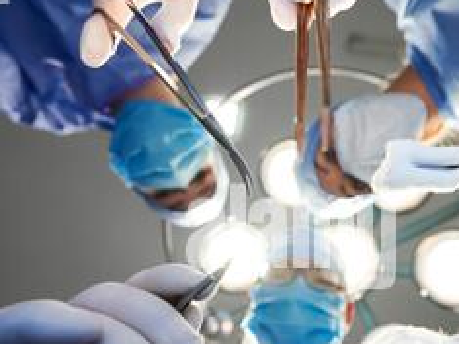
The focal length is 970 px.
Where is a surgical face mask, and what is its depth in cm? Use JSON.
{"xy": [295, 319], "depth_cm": 152.2}
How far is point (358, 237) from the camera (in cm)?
184.4
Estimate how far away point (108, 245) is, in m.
1.914
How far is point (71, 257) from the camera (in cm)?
191.4
